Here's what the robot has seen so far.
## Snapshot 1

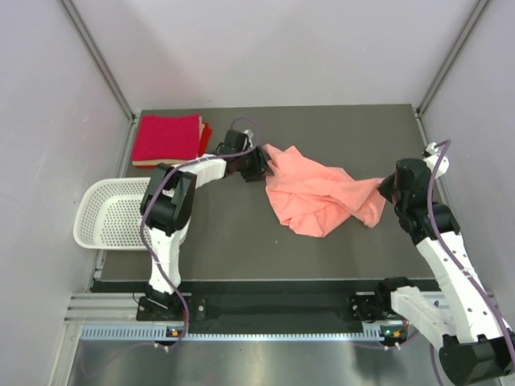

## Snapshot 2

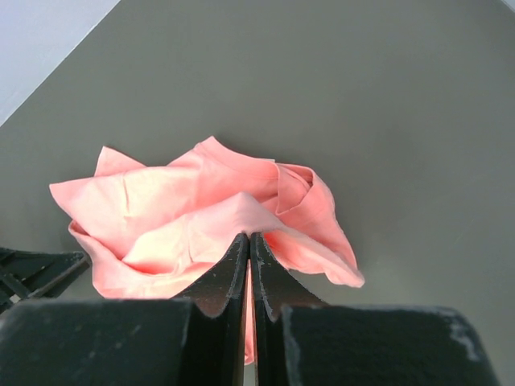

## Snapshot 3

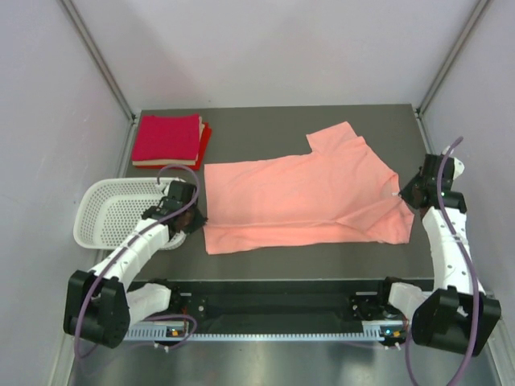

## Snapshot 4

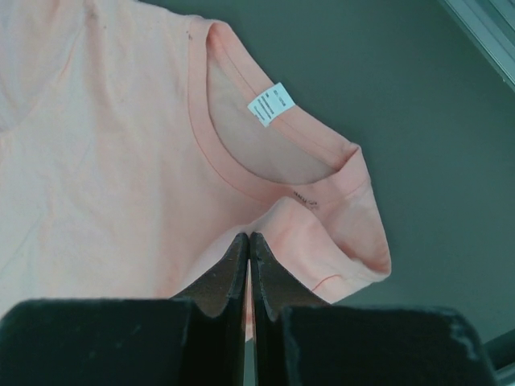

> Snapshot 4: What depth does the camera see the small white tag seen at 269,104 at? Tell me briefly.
Maybe 26.7 cm.
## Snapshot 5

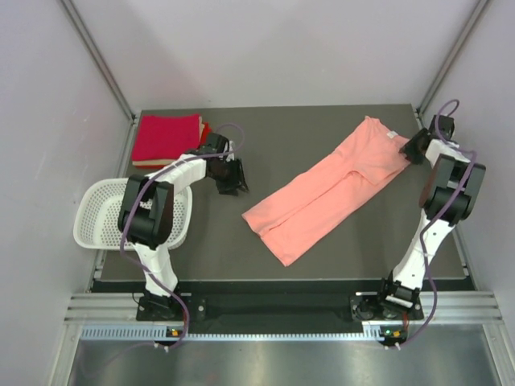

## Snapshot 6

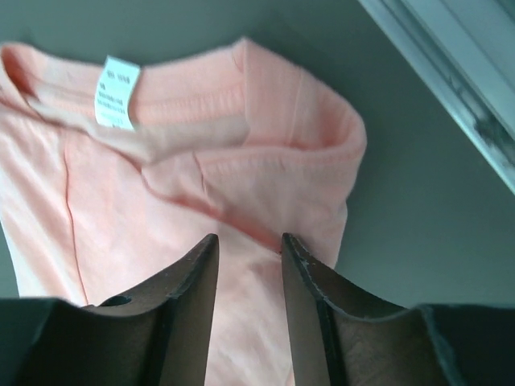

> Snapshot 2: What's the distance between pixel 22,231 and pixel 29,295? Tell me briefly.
My estimate is 23.0 cm.
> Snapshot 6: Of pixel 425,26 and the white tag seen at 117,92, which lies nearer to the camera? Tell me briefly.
Pixel 425,26.
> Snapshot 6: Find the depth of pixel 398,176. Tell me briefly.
Close to 13.2 cm.
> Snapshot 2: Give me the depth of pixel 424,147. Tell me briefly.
About 31.9 cm from the camera.
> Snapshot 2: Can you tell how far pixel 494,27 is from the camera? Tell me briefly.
I'd say 30.8 cm.
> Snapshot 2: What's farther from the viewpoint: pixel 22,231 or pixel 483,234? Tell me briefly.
Pixel 22,231 lies farther out.
